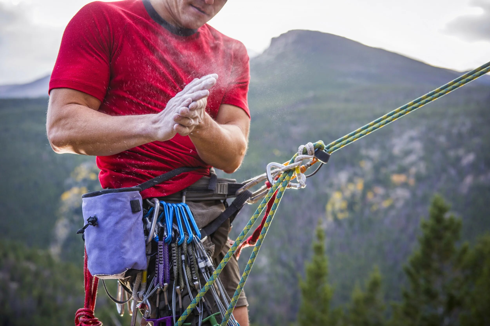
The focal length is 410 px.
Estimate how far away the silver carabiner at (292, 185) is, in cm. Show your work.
Opposite edges: (267, 179), (305, 185)
Real size ≈ 18.3 cm
Apparent size = sqrt((305 - 267)^2 + (185 - 179)^2) = 38 px
Distance from the camera = focal length * real size / apparent size = 410 * 18.3 / 38 = 197.4 cm
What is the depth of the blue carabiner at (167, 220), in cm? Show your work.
Opposite edges: (164, 201), (169, 244)
Real size ≈ 19.0 cm
Apparent size = sqrt((169 - 164)^2 + (244 - 201)^2) = 43 px
Distance from the camera = focal length * real size / apparent size = 410 * 19.0 / 43 = 181.2 cm
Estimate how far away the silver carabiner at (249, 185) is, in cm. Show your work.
Opposite edges: (235, 192), (266, 174)
Real size ≈ 19.0 cm
Apparent size = sqrt((266 - 235)^2 + (192 - 174)^2) = 36 px
Distance from the camera = focal length * real size / apparent size = 410 * 19.0 / 36 = 216.4 cm
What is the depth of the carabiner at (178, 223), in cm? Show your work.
Opposite edges: (172, 203), (182, 243)
Real size ≈ 18.4 cm
Apparent size = sqrt((182 - 172)^2 + (243 - 203)^2) = 41 px
Distance from the camera = focal length * real size / apparent size = 410 * 18.4 / 41 = 184.0 cm
